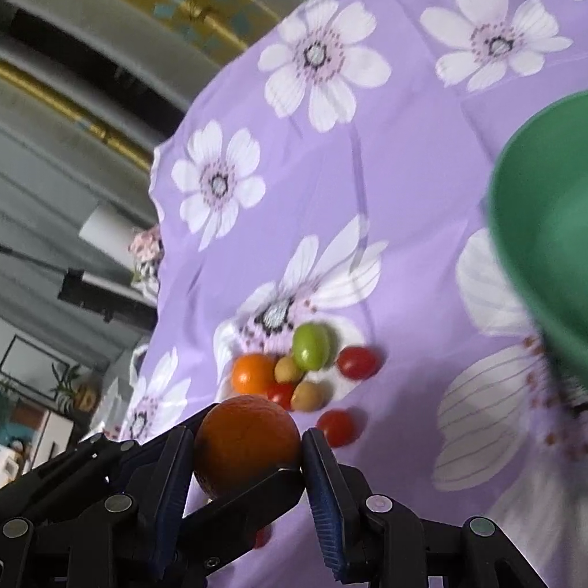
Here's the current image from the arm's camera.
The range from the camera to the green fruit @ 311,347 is 29 centimetres.
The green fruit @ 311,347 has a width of 3 centimetres.
